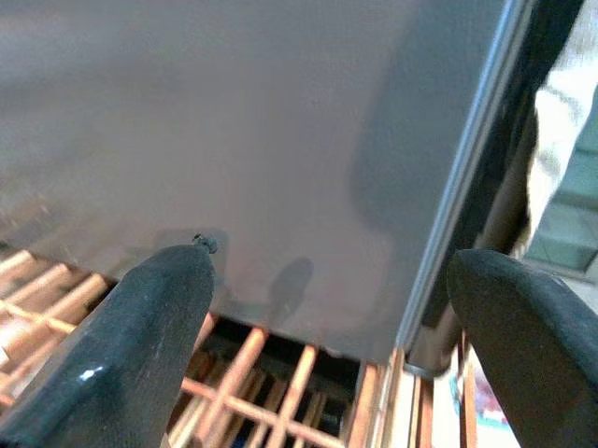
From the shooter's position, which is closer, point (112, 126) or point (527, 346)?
point (527, 346)

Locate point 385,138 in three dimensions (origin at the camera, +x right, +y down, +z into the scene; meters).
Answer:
(0.040, -0.041, 0.184)

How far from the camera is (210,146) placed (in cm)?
22.2

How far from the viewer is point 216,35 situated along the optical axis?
0.186 metres

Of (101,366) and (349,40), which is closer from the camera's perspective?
(101,366)

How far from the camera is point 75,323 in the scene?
310mm

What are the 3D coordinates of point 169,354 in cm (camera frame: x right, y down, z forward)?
(-2.4, 2.4, 6.9)

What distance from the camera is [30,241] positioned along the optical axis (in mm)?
365

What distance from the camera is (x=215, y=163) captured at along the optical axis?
0.228 meters

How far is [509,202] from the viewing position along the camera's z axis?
184 mm

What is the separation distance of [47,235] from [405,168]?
331 mm

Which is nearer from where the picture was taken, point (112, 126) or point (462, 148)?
point (462, 148)

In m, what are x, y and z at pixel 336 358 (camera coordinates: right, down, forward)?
(0.027, 0.108, 0.300)

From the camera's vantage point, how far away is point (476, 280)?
0.087 meters

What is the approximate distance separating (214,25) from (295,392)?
0.766ft

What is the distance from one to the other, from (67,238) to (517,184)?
1.155 ft

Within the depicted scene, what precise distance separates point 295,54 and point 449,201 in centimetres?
10.3

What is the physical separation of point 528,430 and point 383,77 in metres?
0.145

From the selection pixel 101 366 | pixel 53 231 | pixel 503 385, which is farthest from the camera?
pixel 53 231

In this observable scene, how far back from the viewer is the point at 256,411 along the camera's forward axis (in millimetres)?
251

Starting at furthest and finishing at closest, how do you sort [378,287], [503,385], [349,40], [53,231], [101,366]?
1. [53,231]
2. [378,287]
3. [349,40]
4. [503,385]
5. [101,366]

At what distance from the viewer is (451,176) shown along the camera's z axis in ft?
0.594

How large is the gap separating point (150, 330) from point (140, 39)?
0.191 meters
